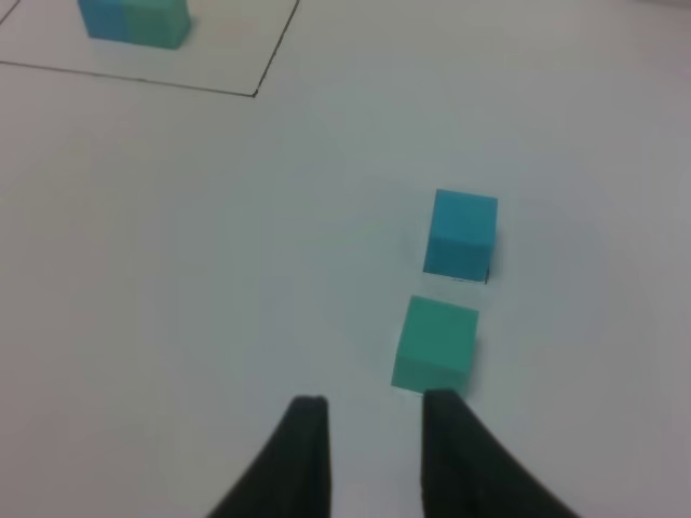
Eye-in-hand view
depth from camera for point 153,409 About 11.0 centimeters
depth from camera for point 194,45 About 54.9 centimeters
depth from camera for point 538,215 About 45.0 centimeters
